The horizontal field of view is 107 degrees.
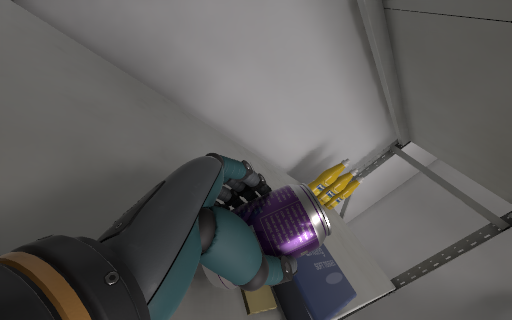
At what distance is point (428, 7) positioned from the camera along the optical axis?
0.391m

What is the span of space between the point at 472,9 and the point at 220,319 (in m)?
0.604

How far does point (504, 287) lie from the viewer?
1.079 metres

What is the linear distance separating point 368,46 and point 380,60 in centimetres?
7.8

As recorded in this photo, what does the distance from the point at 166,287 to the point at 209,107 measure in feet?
1.798

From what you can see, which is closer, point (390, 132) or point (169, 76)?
point (169, 76)

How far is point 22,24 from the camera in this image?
271 mm

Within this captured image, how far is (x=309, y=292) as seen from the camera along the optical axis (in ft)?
0.803

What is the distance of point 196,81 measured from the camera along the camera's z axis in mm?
506

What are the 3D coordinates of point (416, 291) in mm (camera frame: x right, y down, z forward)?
(1083, 887, 1288)

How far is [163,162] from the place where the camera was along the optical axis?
282 mm

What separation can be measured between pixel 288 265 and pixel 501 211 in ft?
6.062

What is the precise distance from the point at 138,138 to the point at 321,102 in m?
0.621

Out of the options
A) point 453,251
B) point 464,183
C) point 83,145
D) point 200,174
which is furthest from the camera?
point 464,183

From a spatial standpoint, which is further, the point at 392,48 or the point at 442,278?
the point at 442,278

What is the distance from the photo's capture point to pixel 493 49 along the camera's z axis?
0.356 meters

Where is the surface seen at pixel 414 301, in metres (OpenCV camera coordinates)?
(1.060, 0.946, 1.276)

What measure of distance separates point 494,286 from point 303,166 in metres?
1.353

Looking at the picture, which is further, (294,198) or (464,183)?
(464,183)

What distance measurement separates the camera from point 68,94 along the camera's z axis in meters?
0.241

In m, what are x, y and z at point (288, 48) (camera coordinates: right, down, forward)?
(0.091, -0.313, 0.536)

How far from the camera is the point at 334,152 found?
0.941 m

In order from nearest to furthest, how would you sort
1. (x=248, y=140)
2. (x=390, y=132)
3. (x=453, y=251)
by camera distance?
1. (x=248, y=140)
2. (x=453, y=251)
3. (x=390, y=132)
